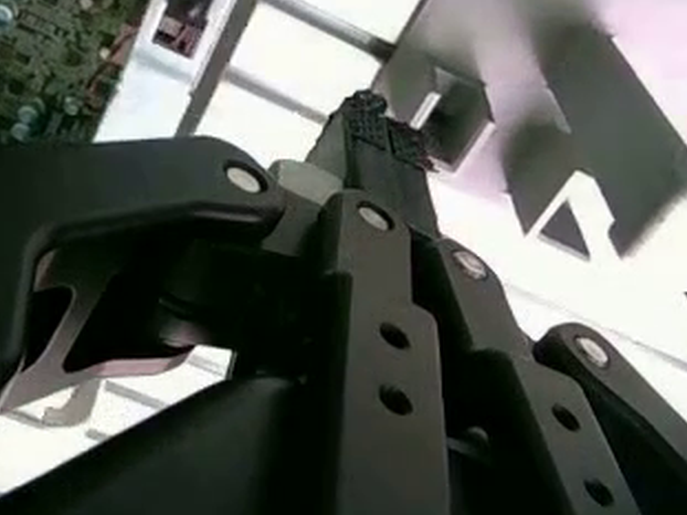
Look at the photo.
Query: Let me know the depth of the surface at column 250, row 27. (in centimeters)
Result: about 37 cm
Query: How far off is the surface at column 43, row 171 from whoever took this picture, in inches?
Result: about 4 in
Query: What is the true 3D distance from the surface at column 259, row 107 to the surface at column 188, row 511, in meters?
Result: about 0.33 m
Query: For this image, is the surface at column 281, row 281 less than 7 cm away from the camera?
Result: no
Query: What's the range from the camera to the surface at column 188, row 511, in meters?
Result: about 0.07 m
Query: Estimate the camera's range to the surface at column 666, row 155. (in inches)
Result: about 11 in
